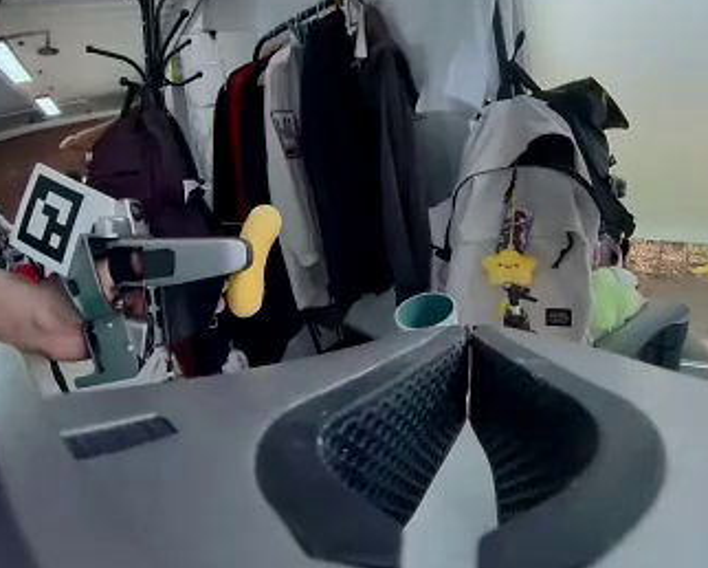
### What's the distance between the soap at x=253, y=274 and pixel x=407, y=426?
21.4 centimeters

### Relative to the camera, is the soap at x=253, y=274 farther off than pixel x=570, y=210?
no

### Which is nearer in depth, pixel x=649, y=153 or pixel x=625, y=232?
pixel x=625, y=232

### Check whether the distance from the camera to pixel x=456, y=401 is below 6 centimeters.
no

### Which is further into the scene, pixel x=205, y=82 or pixel x=407, y=426?
pixel x=205, y=82

